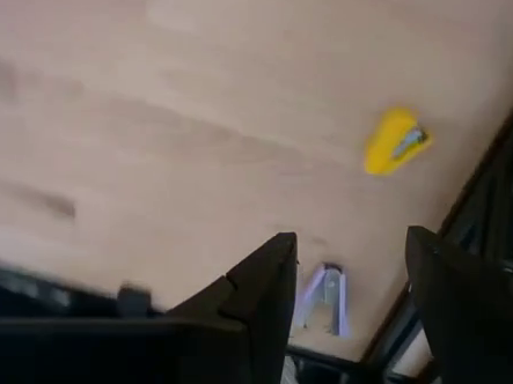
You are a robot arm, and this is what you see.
In standard image coordinates, where y grows downward, which of the silvery staple remover at <328, 297> or the yellow staple remover at <397, 141> has the larger y value? Answer: the silvery staple remover
To grab the yellow staple remover at <397, 141>, should the gripper move toward the right or left side of the image? Answer: right
